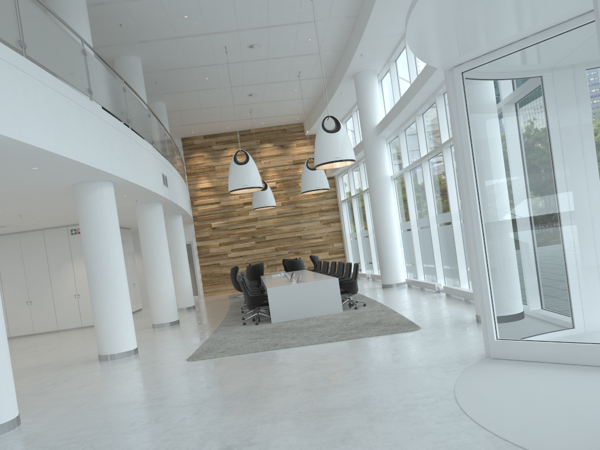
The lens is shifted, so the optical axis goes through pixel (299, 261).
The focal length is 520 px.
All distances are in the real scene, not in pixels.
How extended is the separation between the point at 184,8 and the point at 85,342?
764 centimetres

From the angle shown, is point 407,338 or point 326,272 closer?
point 407,338

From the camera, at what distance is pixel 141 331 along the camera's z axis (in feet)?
41.0

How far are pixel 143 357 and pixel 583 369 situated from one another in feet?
21.9

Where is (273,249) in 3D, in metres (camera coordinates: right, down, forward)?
(-1.12, -0.47, 21.92)

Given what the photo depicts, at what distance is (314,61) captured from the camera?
14.8 m

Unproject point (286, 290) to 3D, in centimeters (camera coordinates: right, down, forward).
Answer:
(-28, 60, 1070)

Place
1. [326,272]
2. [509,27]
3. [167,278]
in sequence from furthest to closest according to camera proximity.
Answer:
[326,272] > [167,278] > [509,27]

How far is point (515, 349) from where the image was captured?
210 inches

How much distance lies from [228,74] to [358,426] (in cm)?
1299

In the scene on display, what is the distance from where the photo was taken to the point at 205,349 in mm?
8628

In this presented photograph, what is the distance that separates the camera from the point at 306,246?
22006mm

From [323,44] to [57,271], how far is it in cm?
1002

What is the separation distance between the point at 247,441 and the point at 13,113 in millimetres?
4490

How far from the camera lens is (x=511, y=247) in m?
5.29

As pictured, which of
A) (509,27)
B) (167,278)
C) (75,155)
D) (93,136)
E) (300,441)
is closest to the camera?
(300,441)

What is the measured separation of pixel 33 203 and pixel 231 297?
9.39m

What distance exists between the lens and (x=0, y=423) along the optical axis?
5307mm

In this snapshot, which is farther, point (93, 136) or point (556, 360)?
point (93, 136)

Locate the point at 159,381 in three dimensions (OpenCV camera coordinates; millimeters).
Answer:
(-1827, 1565, 6735)

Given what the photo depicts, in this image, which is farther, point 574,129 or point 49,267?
point 49,267

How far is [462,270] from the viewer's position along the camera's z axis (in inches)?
427

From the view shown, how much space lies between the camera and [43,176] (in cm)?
800
